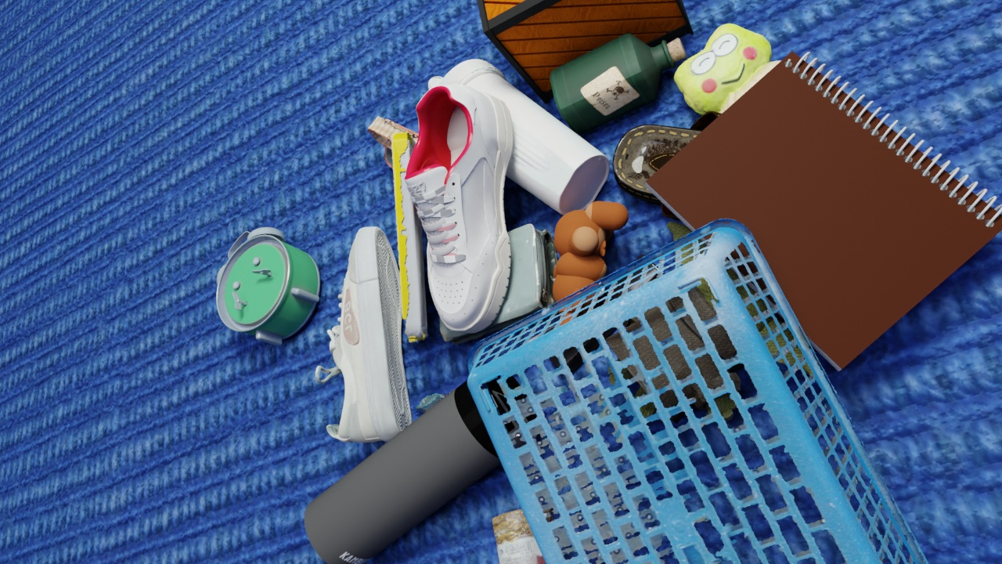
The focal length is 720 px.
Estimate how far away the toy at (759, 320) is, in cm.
61.0
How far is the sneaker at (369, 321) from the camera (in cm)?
78.2
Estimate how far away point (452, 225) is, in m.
0.64
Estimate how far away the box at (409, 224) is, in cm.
75.1
